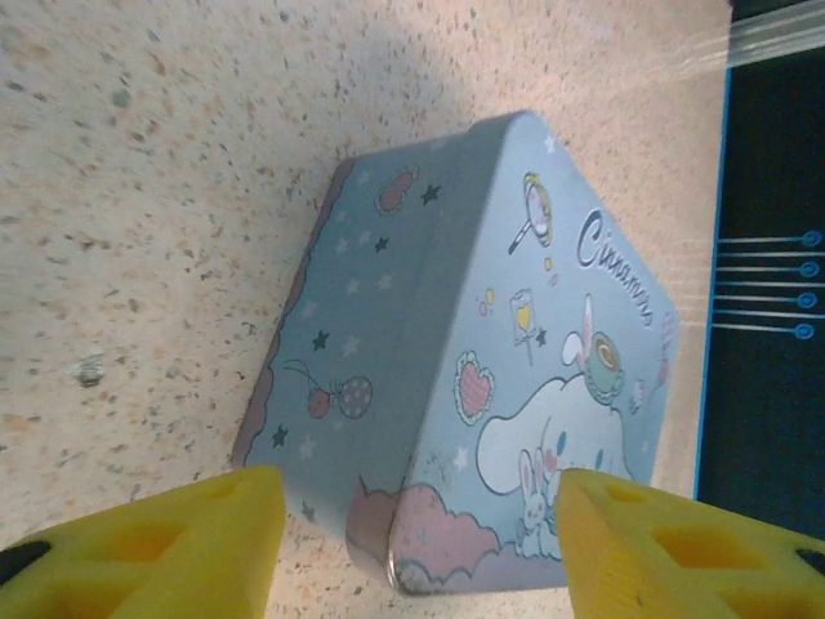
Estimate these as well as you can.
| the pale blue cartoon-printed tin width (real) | 124 millimetres. |
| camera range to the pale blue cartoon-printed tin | 124 millimetres. |
